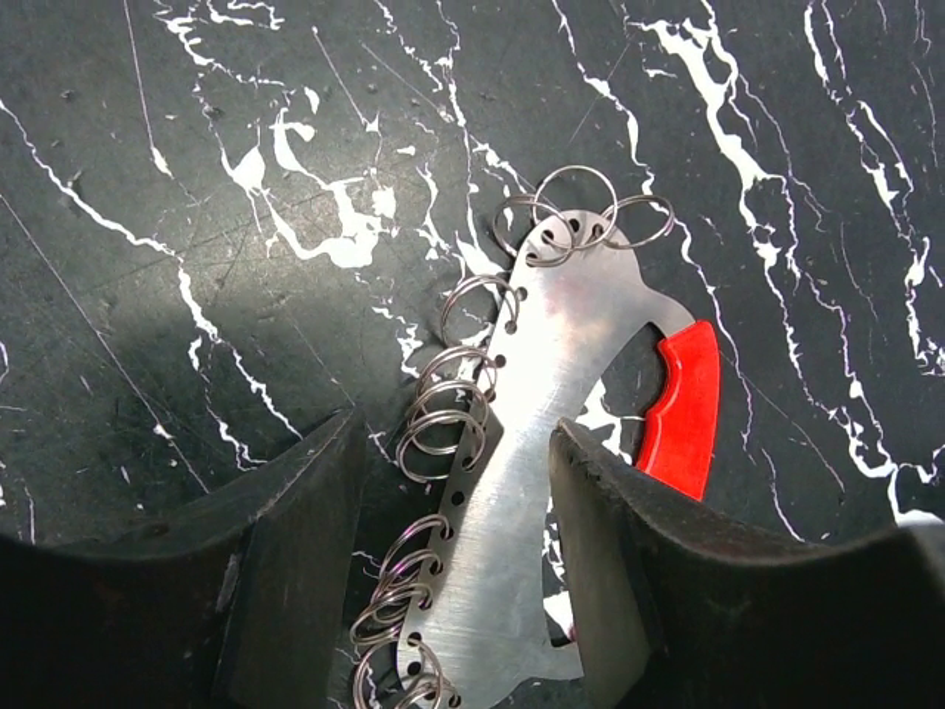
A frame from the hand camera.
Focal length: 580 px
Operator: Give the 3D coordinates of the red grip relative to the camera origin, in cm, with the axis convention x forward, y right, z down.
Robot: (18.6, 7.1, 2.0)
